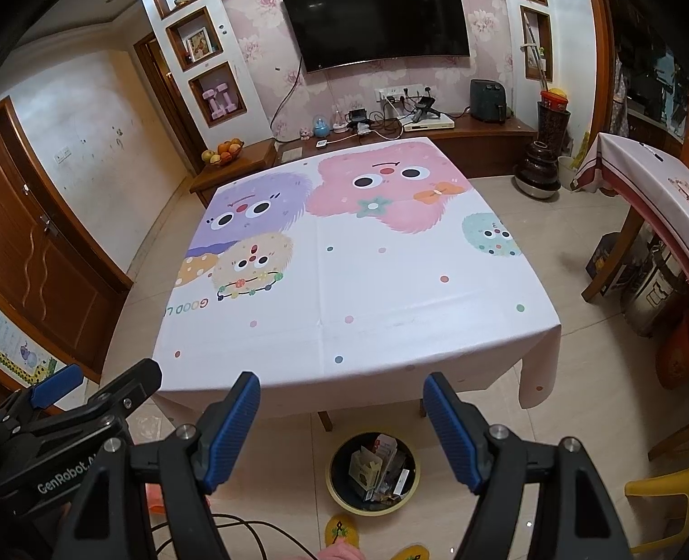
The distance from the camera to the cartoon cloth at (x=363, y=280) is 40 cm.
The distance from the camera to the trash at (x=377, y=466) is 58 cm.
The distance from the camera to pixel (x=163, y=102) is 218 cm.
The distance from the camera to pixel (x=399, y=357) is 31 cm.
The distance from the camera to pixel (x=171, y=361) is 38 cm.
The distance from the camera to pixel (x=373, y=89) is 149 cm.
By my estimate, pixel (x=437, y=86) is 147 cm from the camera.
Of pixel (x=368, y=185) and pixel (x=417, y=403), the shallower in depth is pixel (x=368, y=185).
